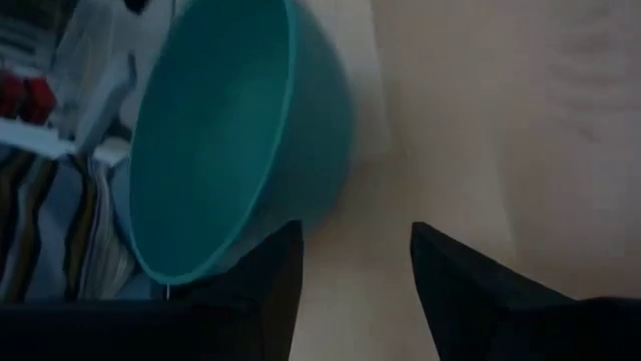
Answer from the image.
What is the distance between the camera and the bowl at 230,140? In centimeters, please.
21.5 centimeters.
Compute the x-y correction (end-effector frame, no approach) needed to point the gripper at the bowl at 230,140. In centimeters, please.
Left by 7.2 centimeters, up by 0.5 centimeters.
